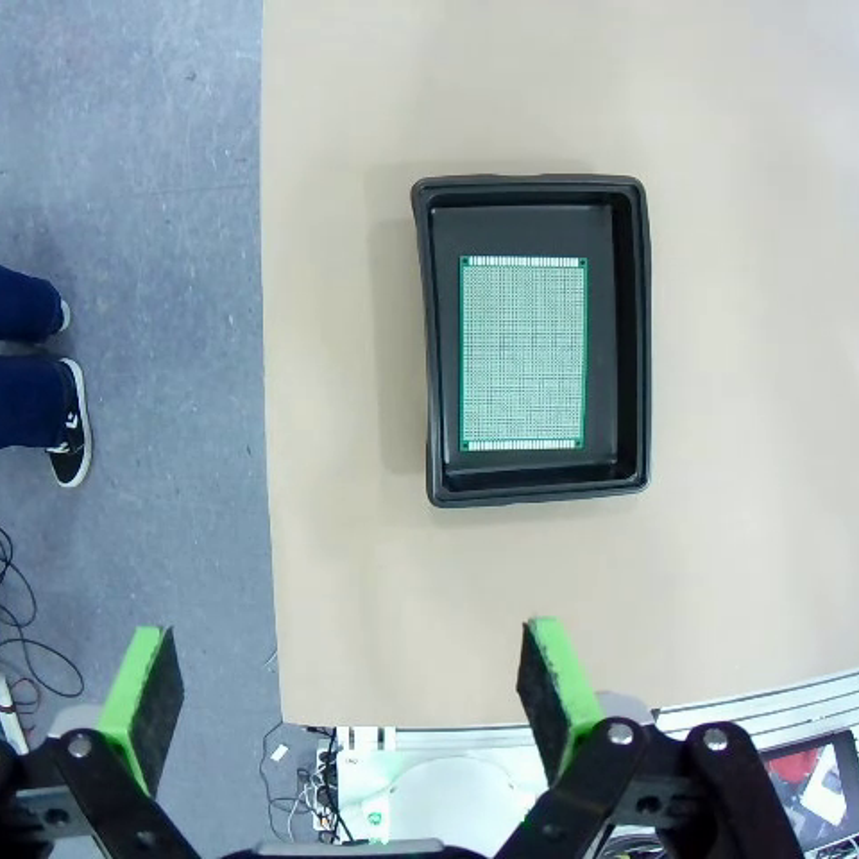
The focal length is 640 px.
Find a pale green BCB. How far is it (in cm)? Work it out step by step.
Position in the image: (525, 351)
Opposite edges: (524, 256), (524, 450)
Size in the image = 450 - 256 = 194 px
Physical size ≈ 12.0 cm
Depth = focal length × physical size / size in the image = 640 × 12.0 / 194 = 39.6 cm
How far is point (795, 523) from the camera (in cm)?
40.2
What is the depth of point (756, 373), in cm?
38.0
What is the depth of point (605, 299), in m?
0.372
